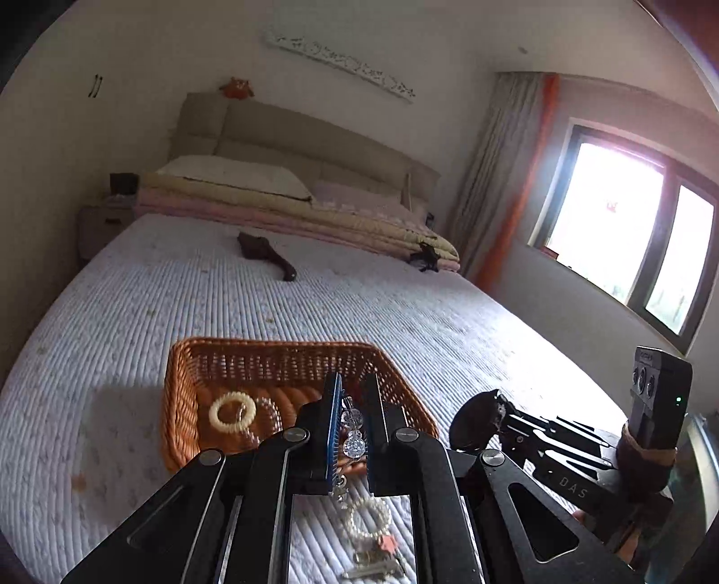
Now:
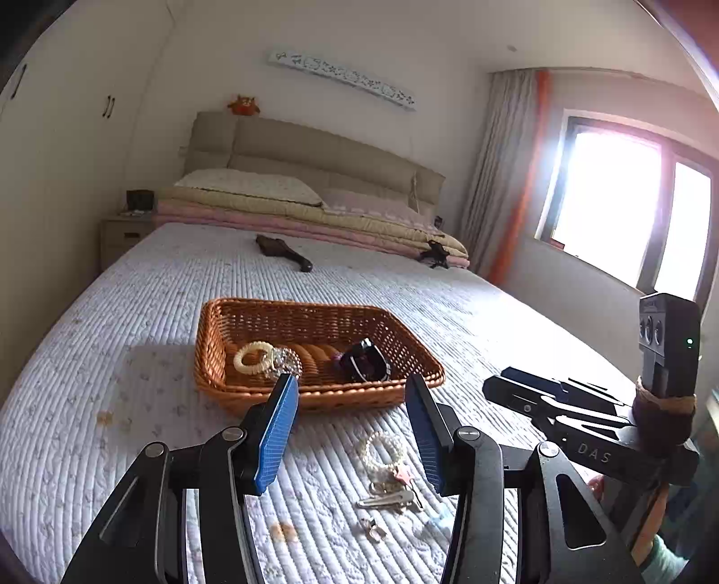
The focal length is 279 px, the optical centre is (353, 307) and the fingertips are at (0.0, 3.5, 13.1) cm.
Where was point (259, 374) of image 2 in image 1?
[236, 433]
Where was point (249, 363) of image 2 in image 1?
[225, 418]
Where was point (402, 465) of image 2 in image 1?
[387, 533]
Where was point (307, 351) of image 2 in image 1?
[287, 398]
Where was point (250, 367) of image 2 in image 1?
[227, 425]
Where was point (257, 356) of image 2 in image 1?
[234, 408]
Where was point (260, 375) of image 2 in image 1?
[237, 435]
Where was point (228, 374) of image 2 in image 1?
[201, 432]
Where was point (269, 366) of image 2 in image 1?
[247, 425]
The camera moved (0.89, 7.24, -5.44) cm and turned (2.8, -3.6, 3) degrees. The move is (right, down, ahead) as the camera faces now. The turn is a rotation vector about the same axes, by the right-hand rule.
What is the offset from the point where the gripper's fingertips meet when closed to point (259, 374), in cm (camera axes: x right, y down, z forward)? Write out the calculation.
Match in image 1: (236, 433)
Lens distortion: too large to triangulate
Estimated depth ~ 30.9 cm
Right of the camera ~ -11.1 cm
Down from the camera ~ 7.9 cm
From the fingertips = (right, down, depth) - fingertips = (-11.1, 7.9, 30.9) - (0.0, 3.5, 13.1) = (-11.1, 4.4, 17.8) cm
If I closed now, would that point be between the fingertips? no
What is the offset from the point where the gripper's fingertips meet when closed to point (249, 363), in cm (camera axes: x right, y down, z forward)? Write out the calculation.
Match in image 1: (225, 418)
Lens distortion: too large to triangulate
Estimated depth ~ 32.8 cm
Right of the camera ~ -13.1 cm
Down from the camera ~ 7.0 cm
From the fingertips = (right, down, depth) - fingertips = (-13.1, 7.0, 32.8) - (0.0, 3.5, 13.1) = (-13.1, 3.5, 19.7) cm
If I closed now, would that point be between the fingertips? no
